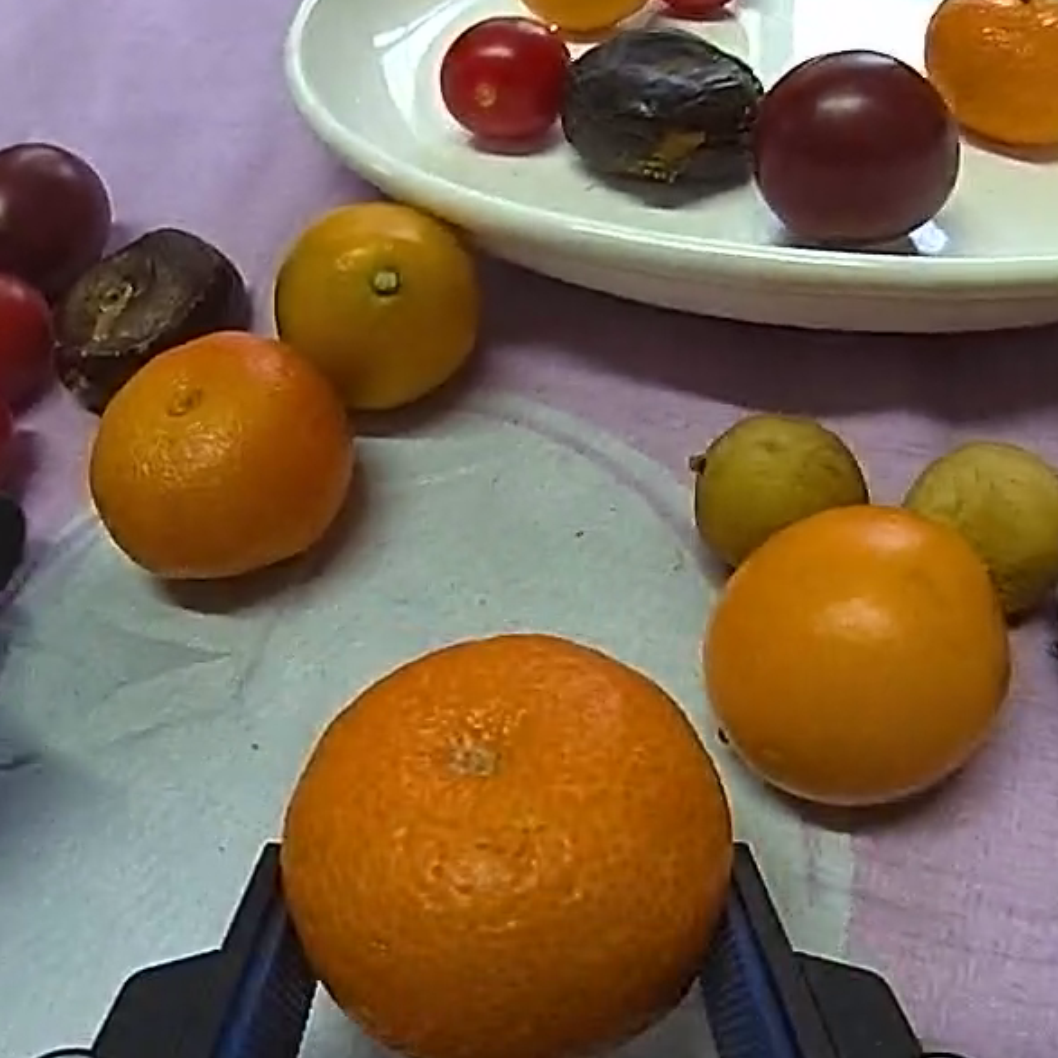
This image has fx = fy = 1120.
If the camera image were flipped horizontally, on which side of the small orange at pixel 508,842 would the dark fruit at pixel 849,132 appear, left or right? Left
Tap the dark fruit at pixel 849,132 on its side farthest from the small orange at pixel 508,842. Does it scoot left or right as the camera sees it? Left
